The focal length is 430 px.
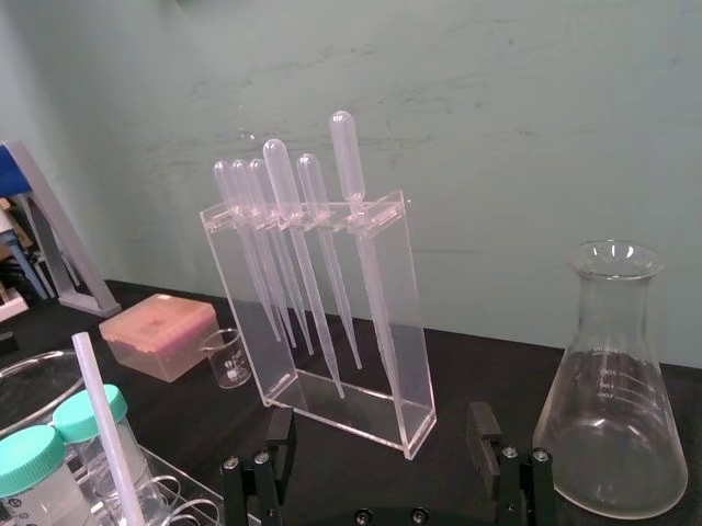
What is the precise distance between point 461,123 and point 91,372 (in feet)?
1.824

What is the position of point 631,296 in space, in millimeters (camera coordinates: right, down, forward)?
(136, 13, 211)

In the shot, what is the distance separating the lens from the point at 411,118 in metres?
0.648

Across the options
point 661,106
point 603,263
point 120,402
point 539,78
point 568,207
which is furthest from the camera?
point 568,207

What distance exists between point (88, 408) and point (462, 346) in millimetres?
313

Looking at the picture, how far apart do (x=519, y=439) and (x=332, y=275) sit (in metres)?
0.179

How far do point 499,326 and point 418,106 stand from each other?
374 mm

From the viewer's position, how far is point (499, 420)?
328 mm

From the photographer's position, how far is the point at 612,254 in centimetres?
22.7

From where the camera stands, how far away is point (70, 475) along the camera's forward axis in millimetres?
229

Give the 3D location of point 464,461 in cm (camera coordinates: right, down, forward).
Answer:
(7.6, 13.5, 30.1)

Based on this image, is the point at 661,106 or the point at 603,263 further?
the point at 661,106

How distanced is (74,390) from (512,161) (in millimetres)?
555

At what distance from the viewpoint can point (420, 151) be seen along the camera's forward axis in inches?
26.09

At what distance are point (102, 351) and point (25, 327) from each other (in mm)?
234

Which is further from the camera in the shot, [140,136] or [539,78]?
[140,136]

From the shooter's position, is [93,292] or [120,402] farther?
[93,292]

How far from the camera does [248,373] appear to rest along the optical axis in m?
0.447

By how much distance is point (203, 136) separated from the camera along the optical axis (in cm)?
91.3

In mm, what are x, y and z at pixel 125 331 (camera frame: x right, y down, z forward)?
(-258, 69, 482)

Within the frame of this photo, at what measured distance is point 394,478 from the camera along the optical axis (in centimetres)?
30.0

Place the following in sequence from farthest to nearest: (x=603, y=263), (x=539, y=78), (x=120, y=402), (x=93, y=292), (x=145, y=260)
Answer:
(x=145, y=260) → (x=93, y=292) → (x=539, y=78) → (x=120, y=402) → (x=603, y=263)

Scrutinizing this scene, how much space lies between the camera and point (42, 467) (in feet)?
0.684
